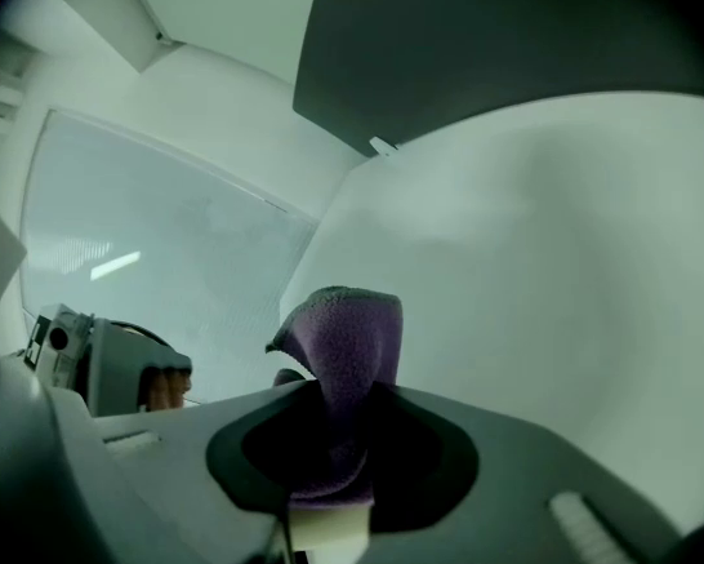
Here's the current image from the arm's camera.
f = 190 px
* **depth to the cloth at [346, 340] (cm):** 8.9
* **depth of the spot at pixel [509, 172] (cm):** 15.2
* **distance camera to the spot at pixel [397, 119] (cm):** 30.0
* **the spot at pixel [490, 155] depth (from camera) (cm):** 17.7
